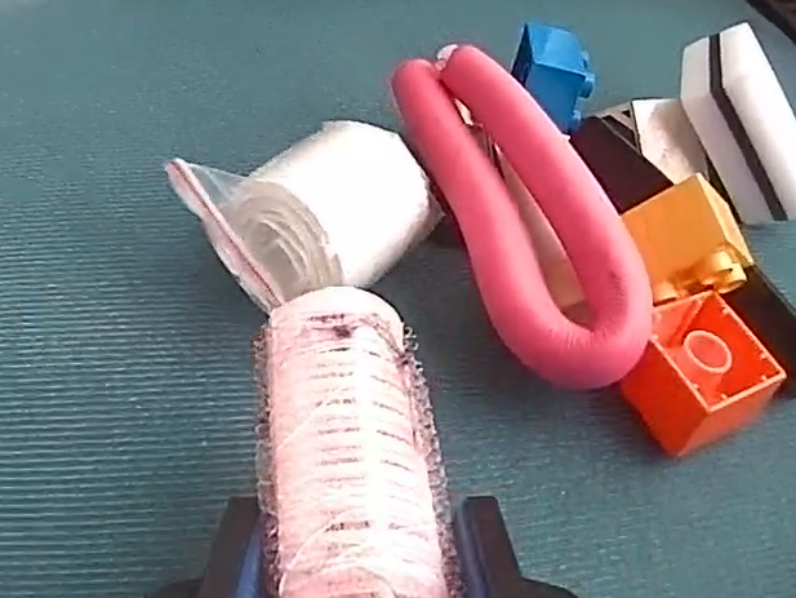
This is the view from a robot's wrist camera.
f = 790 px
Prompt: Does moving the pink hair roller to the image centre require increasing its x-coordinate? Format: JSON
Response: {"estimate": "no"}

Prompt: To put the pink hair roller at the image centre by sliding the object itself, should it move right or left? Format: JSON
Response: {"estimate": "left"}

